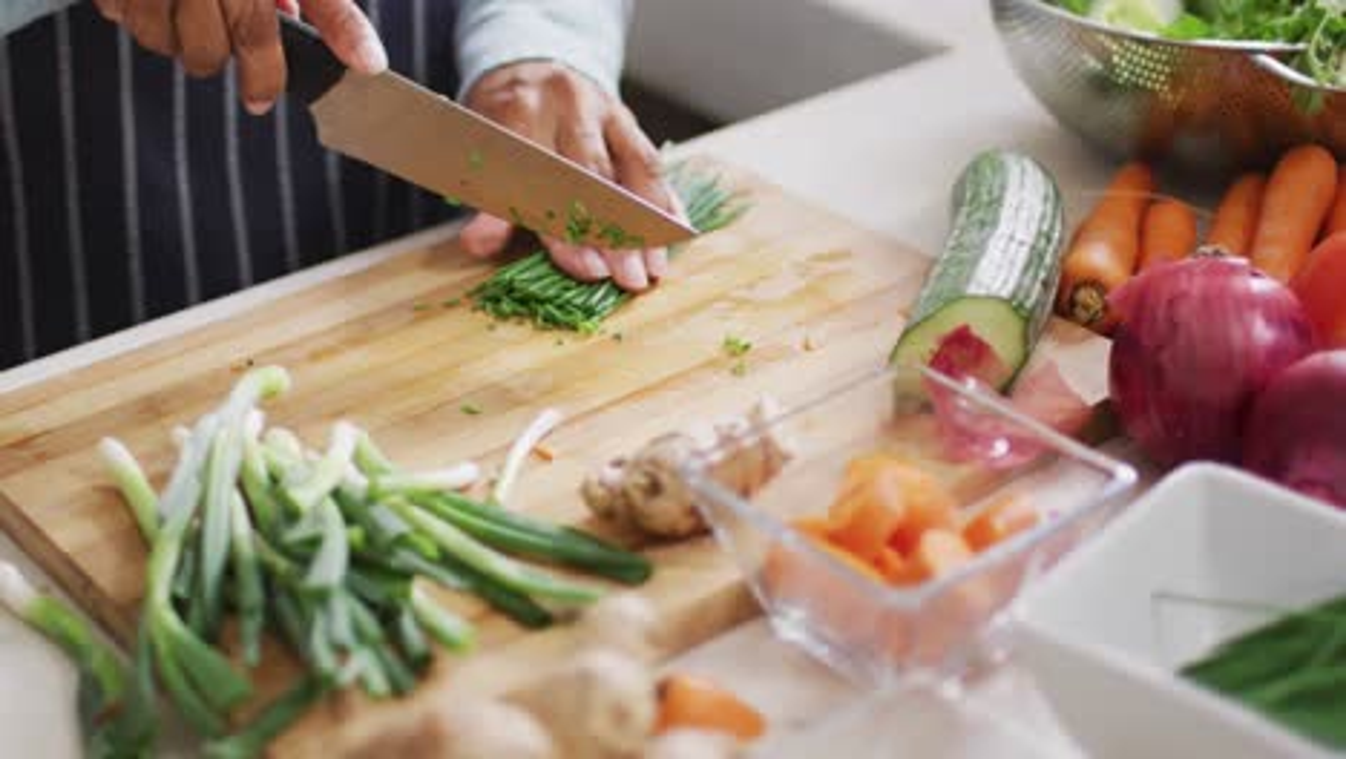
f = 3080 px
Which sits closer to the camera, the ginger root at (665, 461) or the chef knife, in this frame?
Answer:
The ginger root is closer to the camera.
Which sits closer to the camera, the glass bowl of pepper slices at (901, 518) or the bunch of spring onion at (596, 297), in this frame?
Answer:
The glass bowl of pepper slices is closer to the camera.
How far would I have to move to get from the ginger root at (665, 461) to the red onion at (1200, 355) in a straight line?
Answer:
I get 0.21 metres.
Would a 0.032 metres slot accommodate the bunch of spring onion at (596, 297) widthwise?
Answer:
No
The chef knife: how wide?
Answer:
About 0.04 metres, judging by the image.
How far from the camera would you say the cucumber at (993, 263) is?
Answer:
Close to 1.25 metres.
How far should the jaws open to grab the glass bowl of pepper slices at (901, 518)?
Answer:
I'd say 0.11 metres.
